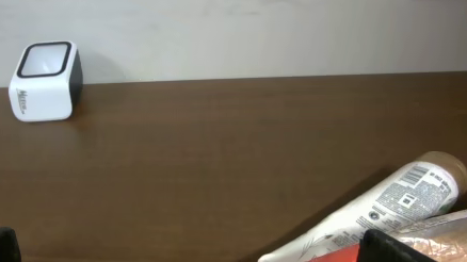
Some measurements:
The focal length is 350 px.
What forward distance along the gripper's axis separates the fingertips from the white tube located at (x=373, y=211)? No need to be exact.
6 in.

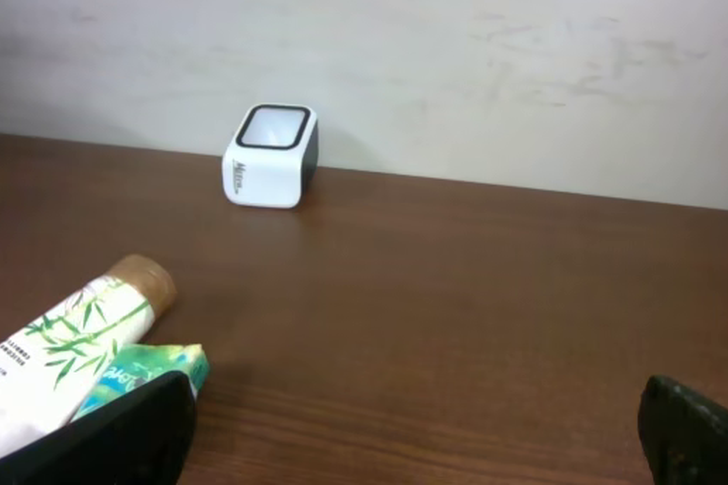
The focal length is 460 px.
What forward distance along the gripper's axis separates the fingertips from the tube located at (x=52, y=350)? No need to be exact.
5 in.

